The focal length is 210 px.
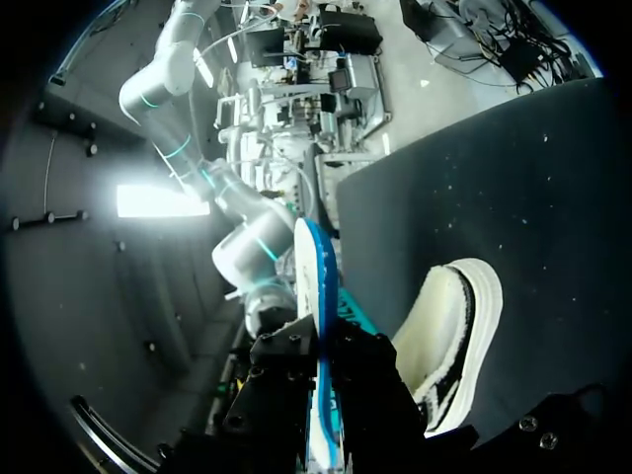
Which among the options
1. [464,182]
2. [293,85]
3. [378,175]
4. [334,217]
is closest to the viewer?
[464,182]

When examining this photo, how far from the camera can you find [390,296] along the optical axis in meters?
0.39

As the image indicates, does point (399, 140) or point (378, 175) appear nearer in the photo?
point (378, 175)

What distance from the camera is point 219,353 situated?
128.76 inches

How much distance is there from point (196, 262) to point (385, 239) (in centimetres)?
418.0

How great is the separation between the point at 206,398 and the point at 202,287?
226.4cm

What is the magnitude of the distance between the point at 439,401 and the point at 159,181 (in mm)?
3707

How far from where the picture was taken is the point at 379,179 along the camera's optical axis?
373 millimetres

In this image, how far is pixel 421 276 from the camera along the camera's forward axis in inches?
10.80

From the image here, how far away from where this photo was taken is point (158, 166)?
7.826ft

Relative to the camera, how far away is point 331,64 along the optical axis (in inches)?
67.04

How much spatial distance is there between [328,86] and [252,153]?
110.4 centimetres

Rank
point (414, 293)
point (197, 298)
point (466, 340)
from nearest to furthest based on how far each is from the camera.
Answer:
point (466, 340) → point (414, 293) → point (197, 298)

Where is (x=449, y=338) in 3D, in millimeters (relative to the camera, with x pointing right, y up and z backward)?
(104, -78, -134)

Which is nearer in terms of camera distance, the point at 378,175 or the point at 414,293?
the point at 414,293

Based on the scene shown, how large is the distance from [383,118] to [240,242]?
1.69m

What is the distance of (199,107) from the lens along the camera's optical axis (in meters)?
3.42

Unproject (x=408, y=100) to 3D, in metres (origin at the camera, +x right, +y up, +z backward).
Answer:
(0.636, 1.046, -1.170)

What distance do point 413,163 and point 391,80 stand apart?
1679 millimetres

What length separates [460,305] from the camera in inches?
5.24

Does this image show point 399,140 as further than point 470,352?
Yes

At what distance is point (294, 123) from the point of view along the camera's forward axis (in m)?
3.28

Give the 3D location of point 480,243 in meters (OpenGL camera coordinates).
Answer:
(0.152, 0.000, -0.158)
